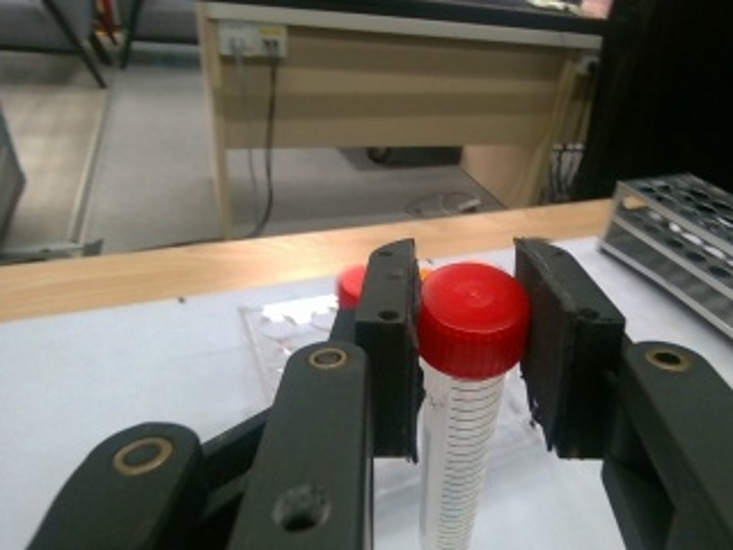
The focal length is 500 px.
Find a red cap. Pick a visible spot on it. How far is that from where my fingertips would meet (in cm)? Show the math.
Where the fingertips would meet: at (458, 283), depth ≈ 11.2 cm
Red cap: at (473, 319), depth ≈ 9.4 cm
Forward = object depth − fingertip depth = 9.4 − 11.2 = -1.8 cm
Right of the fingertips ≈ 0.1 cm
Down from the fingertips ≈ 0.6 cm
Total distance = √(forward² + right² + down²) = √((-1.8)² + 0.1² + 0.6²) = 1.9 cm
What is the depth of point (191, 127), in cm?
245.7
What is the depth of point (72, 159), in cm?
200.1
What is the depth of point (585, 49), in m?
1.660
